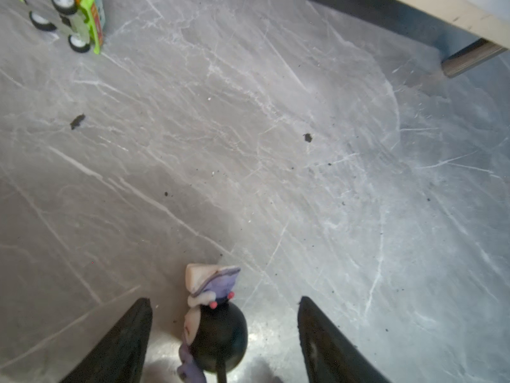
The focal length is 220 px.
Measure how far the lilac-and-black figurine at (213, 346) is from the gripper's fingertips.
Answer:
About 0.022 m.
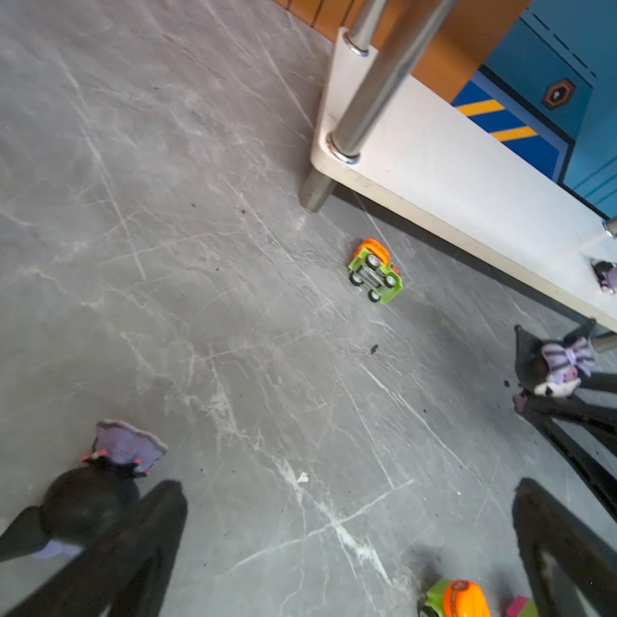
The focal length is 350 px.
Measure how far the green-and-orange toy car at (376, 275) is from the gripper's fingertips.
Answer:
About 0.219 m.
